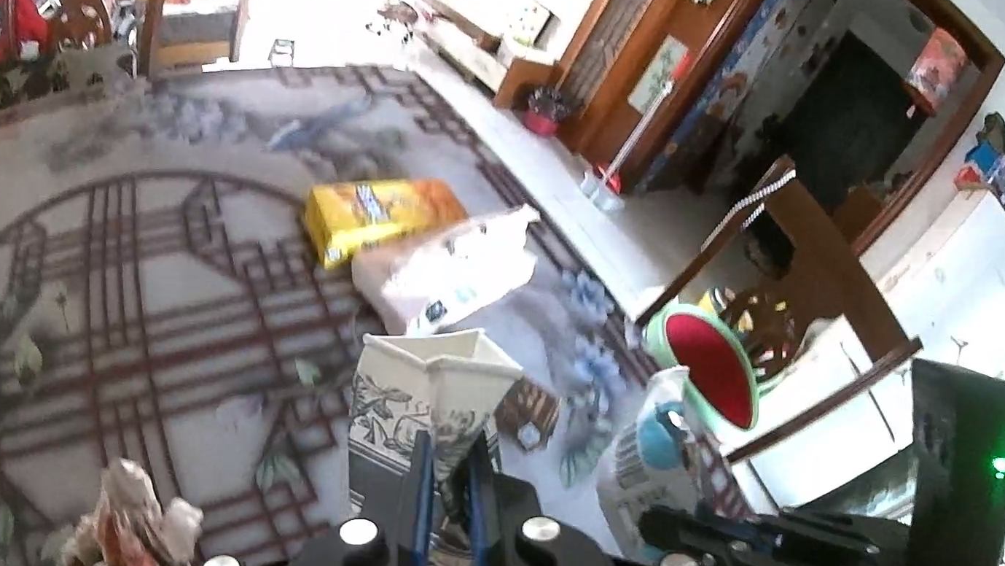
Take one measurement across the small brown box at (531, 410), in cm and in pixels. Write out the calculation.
Real size: about 4.5 cm
Opposite edges: (511, 441), (545, 390)
Apparent size = sqrt((545 - 511)^2 + (441 - 390)^2) = 61 px
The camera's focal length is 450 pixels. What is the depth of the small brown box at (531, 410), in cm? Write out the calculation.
Distance = focal length * real size / apparent size = 450 * 4.5 / 61 = 33.2 cm
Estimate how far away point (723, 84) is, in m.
1.952
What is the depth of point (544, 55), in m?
2.431
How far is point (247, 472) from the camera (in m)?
0.237
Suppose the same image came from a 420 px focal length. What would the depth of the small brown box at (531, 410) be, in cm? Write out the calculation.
Distance = focal length * real size / apparent size = 420 * 4.5 / 61 = 31.0 cm
